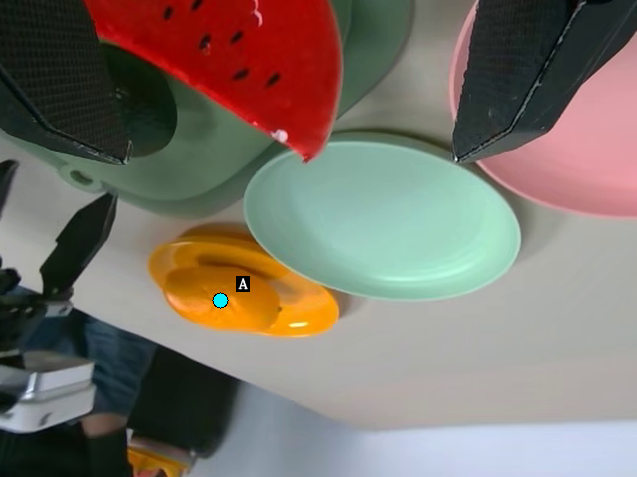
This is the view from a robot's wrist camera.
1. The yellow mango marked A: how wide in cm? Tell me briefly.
The estimated width of the yellow mango marked A is 6.0 cm.
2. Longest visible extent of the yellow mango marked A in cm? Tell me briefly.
The maximum extent of the yellow mango marked A is roughly 11.0 cm.
